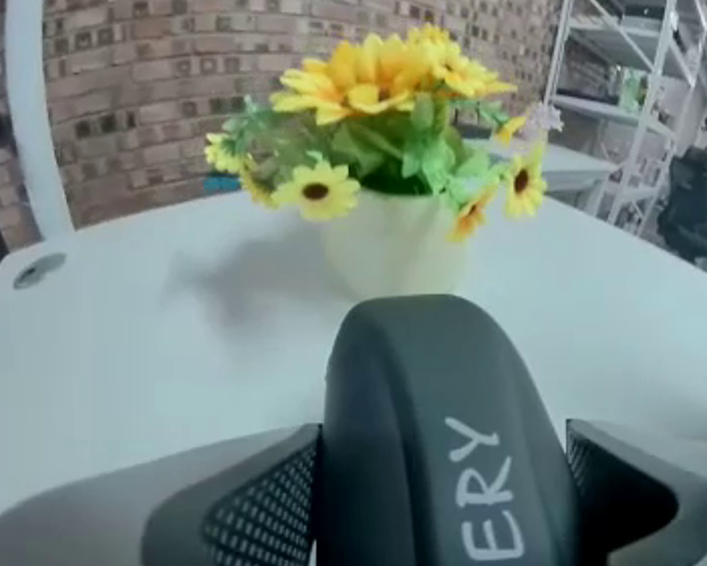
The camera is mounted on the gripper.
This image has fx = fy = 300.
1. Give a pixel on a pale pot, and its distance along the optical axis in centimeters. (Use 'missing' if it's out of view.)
(385, 250), 20 cm
